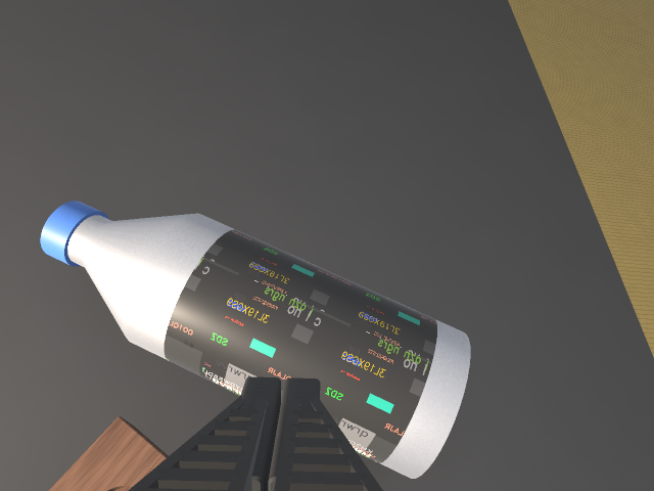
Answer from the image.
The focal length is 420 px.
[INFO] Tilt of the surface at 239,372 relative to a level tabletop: 62 degrees
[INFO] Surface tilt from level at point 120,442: 0 degrees
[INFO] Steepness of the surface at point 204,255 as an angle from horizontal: 6 degrees
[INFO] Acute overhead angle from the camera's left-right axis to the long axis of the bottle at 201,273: 23 degrees
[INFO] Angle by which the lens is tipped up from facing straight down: 33 degrees
